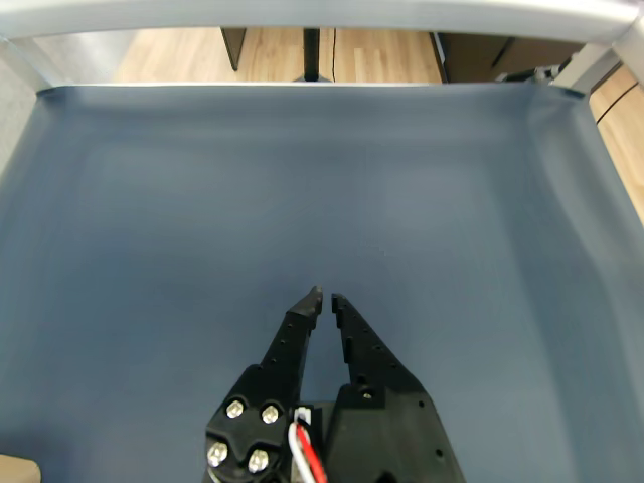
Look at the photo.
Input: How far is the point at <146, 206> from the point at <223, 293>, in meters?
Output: 0.112 m.
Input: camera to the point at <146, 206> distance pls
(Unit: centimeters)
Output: 22.7 cm.
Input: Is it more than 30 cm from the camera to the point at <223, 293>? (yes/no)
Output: No.
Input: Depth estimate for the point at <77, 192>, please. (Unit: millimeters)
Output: 231 mm.
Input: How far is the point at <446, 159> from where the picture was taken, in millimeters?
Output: 247 mm.
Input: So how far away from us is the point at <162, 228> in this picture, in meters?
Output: 0.220 m.
